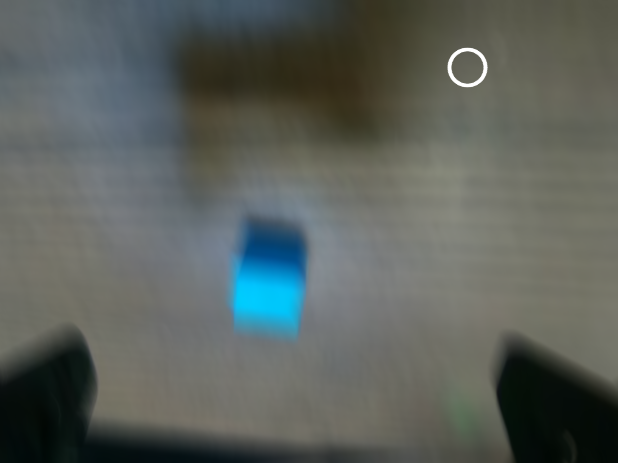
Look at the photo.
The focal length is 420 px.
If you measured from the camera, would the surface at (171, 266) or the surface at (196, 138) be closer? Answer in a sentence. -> The surface at (196, 138) is nearer the lens.
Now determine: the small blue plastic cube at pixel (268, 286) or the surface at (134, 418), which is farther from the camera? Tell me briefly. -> Looks like the surface at (134, 418).
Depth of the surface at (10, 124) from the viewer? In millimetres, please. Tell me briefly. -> Somewhere near 162 mm.
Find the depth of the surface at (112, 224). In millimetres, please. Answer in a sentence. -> It's roughly 183 mm from the lens.
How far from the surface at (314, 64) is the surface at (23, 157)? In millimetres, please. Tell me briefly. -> Roughly 125 mm in a straight line.
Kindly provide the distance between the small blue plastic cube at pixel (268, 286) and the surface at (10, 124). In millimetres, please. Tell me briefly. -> Close to 121 mm.
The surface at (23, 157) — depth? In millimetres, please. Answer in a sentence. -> The camera is 169 mm from the surface at (23, 157).
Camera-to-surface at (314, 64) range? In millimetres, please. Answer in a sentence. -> The camera is 151 mm from the surface at (314, 64).
